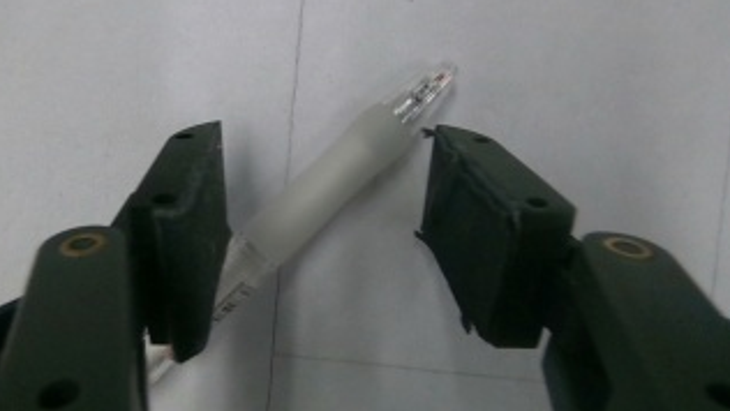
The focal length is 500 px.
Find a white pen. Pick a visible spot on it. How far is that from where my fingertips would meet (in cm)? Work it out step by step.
Where the fingertips would meet: at (315, 190), depth ≈ 10.8 cm
White pen: at (377, 137), depth ≈ 10.7 cm
Ahead = object depth - fingertip depth = 10.7 - 10.8 = -0.1 cm
Right of the fingertips ≈ 1.3 cm
Down from the fingertips ≈ -1.1 cm
Straight-line distance = sqrt(ahead^2 + right^2 + down^2) = sqrt((-0.1)^2 + 1.3^2 + (-1.1)^2) = 1.7 cm
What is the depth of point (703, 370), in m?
0.05
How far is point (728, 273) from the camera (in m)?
0.10
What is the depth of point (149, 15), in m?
0.11
